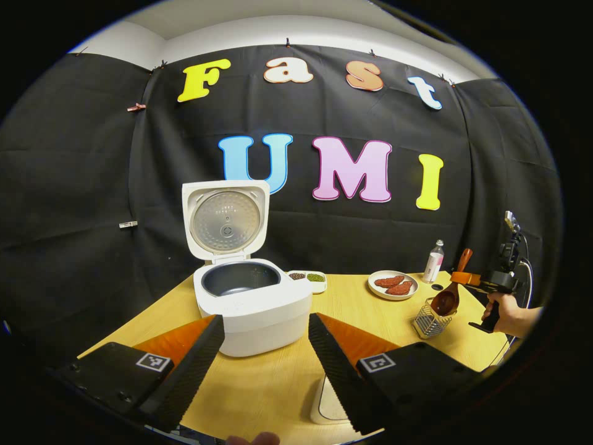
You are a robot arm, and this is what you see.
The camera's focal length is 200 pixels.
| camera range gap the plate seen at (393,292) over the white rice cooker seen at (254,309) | 12.1 inches. |
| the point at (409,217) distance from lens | 32.6 inches. |
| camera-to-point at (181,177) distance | 30.6 inches. |
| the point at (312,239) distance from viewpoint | 33.7 inches. |
